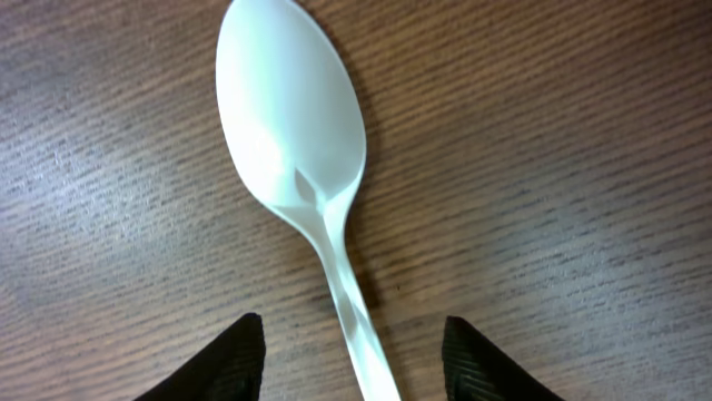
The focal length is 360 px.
Does the white plastic spoon @ [292, 123] appear on the right-hand side relative to the gripper? True or false? -> false
Which direction, up or down in its own view, must the hand go to point right at the white plastic spoon @ [292, 123]? -> That's a move up.
how far do the fingers have to go forward to get to the white plastic spoon @ [292, 123]
(in inches) -> The white plastic spoon @ [292, 123] is 0.8 inches ahead.
